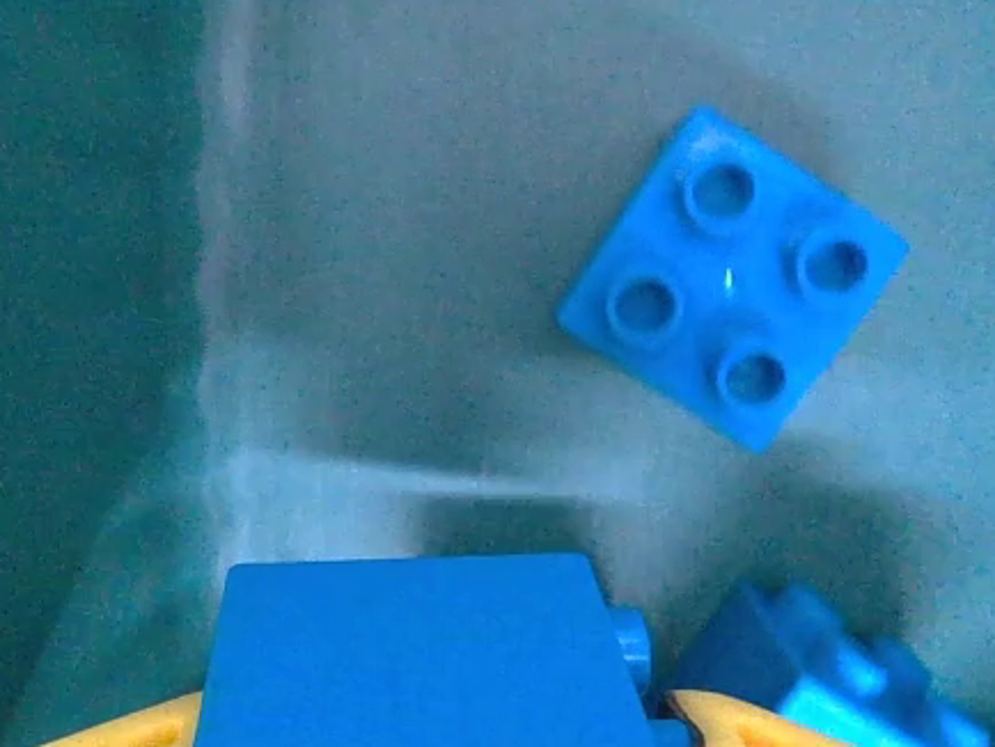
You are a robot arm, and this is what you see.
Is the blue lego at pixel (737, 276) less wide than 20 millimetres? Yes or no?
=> no
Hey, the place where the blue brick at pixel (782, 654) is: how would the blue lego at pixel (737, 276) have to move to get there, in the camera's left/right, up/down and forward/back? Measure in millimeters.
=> 8 millimetres right, 48 millimetres down and 7 millimetres forward
